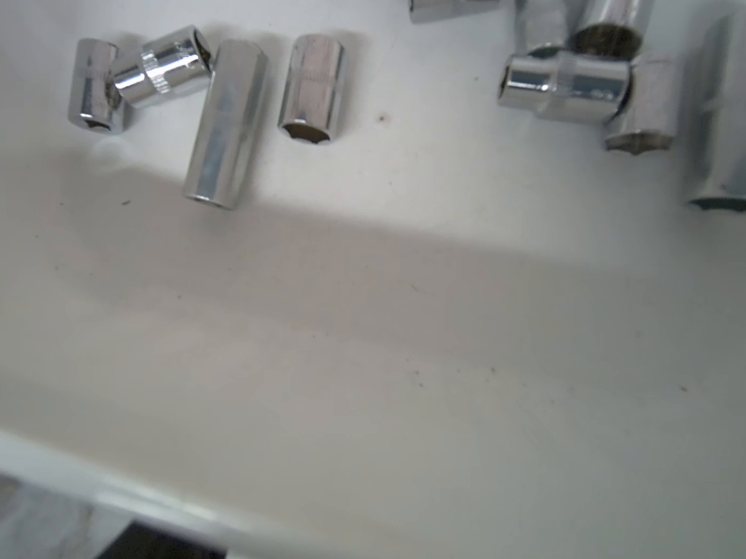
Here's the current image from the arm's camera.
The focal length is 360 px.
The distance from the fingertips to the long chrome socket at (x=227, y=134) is 3.6 in.
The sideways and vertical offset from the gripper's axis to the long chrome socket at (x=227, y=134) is 1.5 in left and 2.5 in up.
